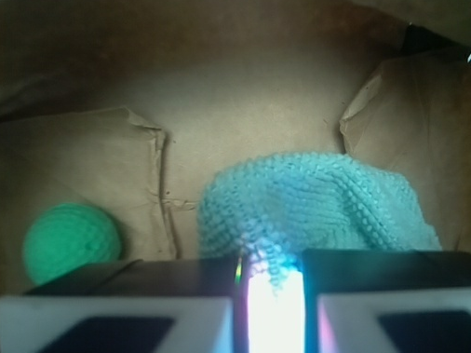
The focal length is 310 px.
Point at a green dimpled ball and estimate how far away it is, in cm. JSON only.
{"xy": [72, 236], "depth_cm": 11.2}
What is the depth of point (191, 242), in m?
0.138
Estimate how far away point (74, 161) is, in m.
0.132
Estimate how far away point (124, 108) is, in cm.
13.3
